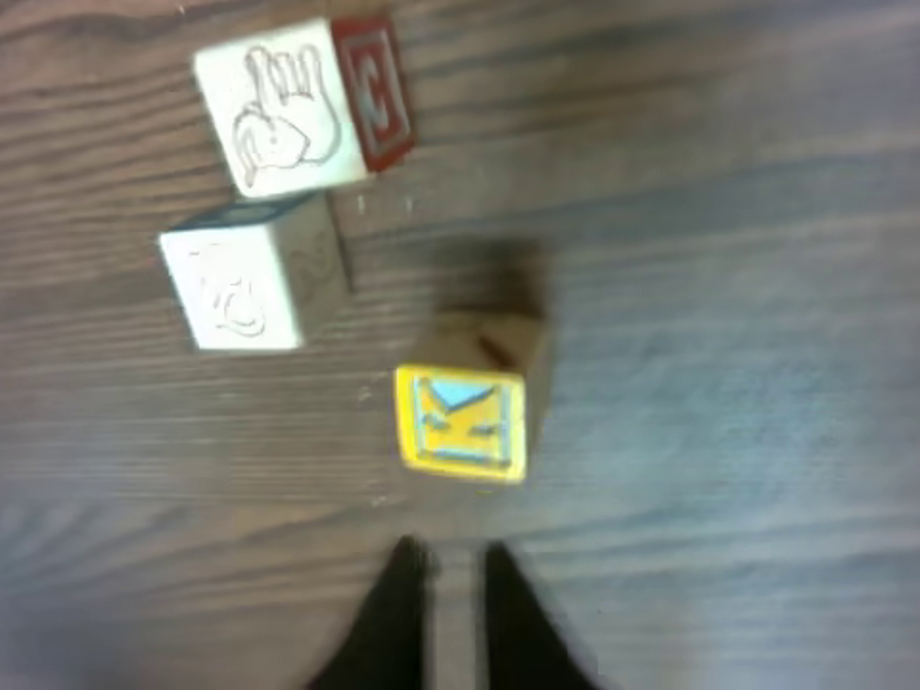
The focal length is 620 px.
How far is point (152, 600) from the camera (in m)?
0.273
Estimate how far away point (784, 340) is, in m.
0.147
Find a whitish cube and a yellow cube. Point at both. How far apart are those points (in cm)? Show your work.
Whitish cube: at (250, 273), depth ~ 14.0 cm
Yellow cube: at (466, 422), depth ~ 14.3 cm
Gap in the image plane ~ 5.9 cm
Depth gap = 14.3 - 14.0 = 0.3 cm
Total distance = sqrt(gap in the image plane**2 + depth gap**2) = sqrt(5.9**2 + 0.3**2) = 5.9 cm
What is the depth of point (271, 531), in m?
0.229
